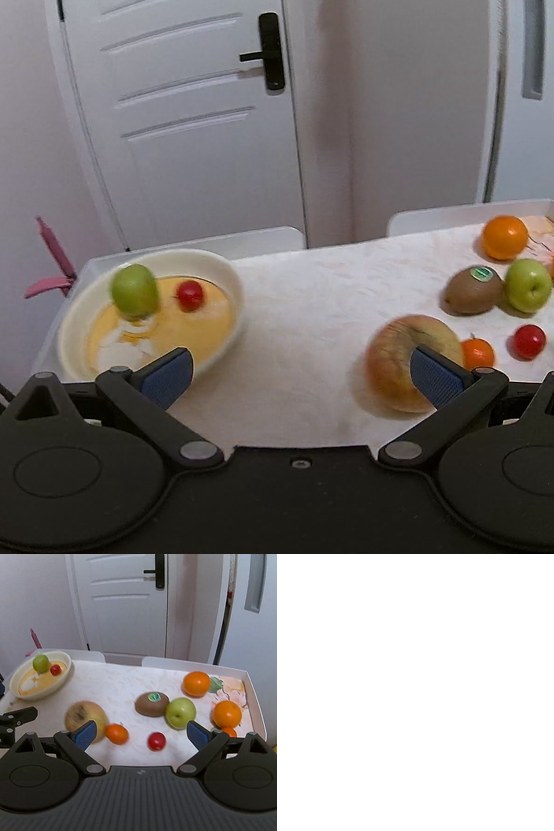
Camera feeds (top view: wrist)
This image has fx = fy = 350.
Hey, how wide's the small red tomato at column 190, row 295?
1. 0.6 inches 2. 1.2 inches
2
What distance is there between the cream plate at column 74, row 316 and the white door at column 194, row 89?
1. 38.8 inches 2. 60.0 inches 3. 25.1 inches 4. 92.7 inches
1
